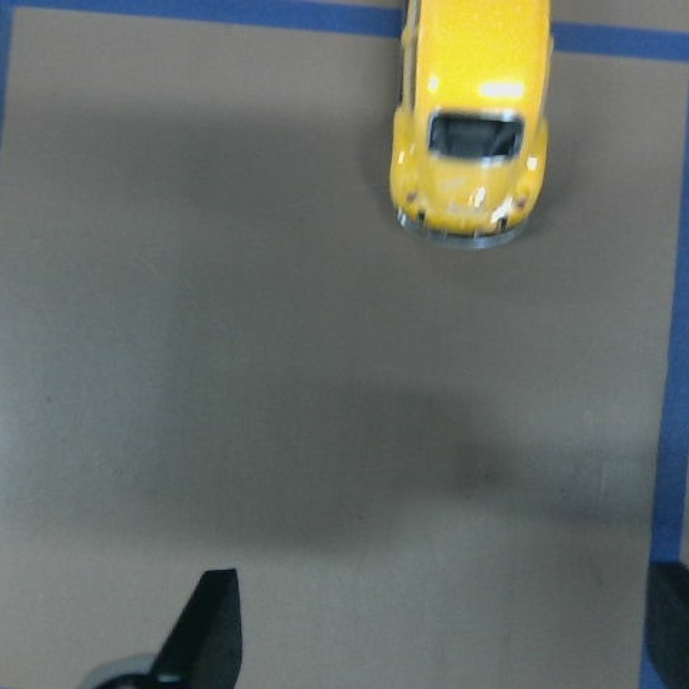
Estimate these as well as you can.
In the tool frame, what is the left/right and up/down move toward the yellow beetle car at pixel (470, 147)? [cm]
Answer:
1 cm to the right, 11 cm up
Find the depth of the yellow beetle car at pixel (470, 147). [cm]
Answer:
18 cm
